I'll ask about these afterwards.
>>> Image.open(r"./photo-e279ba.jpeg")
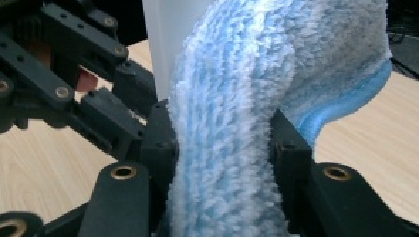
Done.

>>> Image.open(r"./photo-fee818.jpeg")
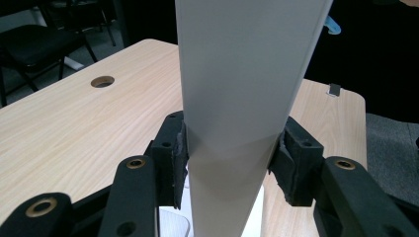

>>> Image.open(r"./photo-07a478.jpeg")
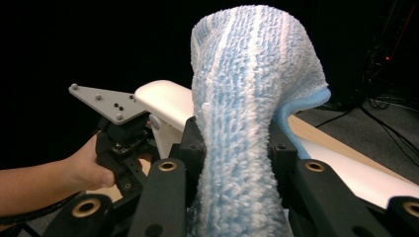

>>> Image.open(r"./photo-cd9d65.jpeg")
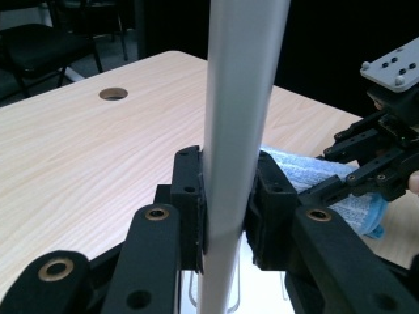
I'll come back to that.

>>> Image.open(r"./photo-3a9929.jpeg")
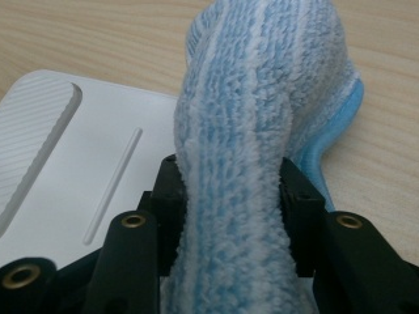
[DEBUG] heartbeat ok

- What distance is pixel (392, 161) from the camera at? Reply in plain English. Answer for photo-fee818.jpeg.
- It's about 112.7 centimeters away.
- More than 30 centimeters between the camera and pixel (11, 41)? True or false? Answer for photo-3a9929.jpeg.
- False.
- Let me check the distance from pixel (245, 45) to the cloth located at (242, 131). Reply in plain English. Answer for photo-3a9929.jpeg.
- My estimate is 2.6 centimeters.
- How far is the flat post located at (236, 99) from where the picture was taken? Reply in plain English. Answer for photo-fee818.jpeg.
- Depth: 7.7 centimeters.
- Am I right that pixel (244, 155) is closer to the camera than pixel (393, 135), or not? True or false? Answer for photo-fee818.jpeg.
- True.
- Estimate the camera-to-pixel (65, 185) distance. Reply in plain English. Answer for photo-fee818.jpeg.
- Around 28.0 centimeters.
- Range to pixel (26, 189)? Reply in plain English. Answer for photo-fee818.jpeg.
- Approximately 27.5 centimeters.
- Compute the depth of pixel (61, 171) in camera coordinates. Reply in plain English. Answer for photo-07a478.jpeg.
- It's about 28.0 centimeters away.
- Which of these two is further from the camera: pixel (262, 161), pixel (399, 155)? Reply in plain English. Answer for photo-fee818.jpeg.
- The more distant is pixel (399, 155).
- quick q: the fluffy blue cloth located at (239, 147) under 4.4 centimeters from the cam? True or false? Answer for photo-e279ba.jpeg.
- False.
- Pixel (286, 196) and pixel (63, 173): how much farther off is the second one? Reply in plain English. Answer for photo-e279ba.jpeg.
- The gap is 26.6 centimeters.
